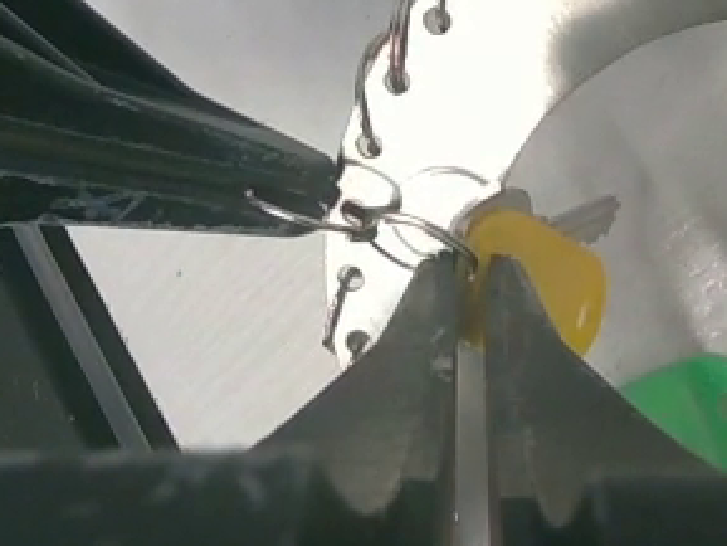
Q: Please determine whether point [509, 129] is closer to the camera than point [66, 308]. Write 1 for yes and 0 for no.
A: 1
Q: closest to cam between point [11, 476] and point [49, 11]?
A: Going with point [11, 476].
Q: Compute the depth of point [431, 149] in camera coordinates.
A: It's about 17.2 centimetres away.
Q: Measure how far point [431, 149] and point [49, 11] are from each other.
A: That's roughly 6.9 centimetres.
